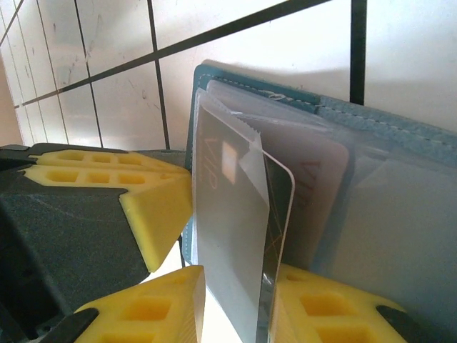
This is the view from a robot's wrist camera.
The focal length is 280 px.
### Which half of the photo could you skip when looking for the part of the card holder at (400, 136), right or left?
left

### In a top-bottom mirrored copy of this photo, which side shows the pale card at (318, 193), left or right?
right

